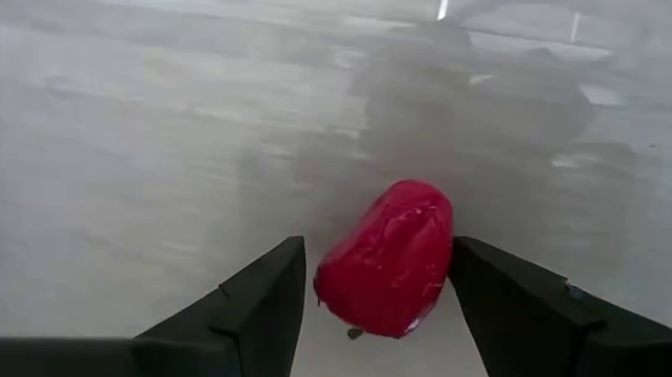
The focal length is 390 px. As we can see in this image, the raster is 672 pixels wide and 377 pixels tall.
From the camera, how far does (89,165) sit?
0.115 metres

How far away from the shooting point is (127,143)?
111 mm

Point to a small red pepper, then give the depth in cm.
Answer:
[388, 258], 8.7 cm

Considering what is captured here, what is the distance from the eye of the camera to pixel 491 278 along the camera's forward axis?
82 millimetres

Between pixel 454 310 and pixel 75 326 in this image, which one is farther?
pixel 75 326

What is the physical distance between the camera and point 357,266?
0.289ft

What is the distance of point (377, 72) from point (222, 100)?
0.041 meters

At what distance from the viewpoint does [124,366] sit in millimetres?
36

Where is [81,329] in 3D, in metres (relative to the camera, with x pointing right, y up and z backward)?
(-0.085, -0.047, -0.132)

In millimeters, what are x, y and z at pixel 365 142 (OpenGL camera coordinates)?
(8, 12, -101)

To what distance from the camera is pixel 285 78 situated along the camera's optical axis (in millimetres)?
99

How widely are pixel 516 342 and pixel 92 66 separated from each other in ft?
0.402

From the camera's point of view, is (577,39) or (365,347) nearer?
(577,39)

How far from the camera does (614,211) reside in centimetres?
9.5

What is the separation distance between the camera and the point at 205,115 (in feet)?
0.345

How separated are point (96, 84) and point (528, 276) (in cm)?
11.8

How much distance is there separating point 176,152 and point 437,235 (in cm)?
7.3

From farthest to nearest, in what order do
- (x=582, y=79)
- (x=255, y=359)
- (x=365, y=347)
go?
(x=365, y=347) → (x=582, y=79) → (x=255, y=359)
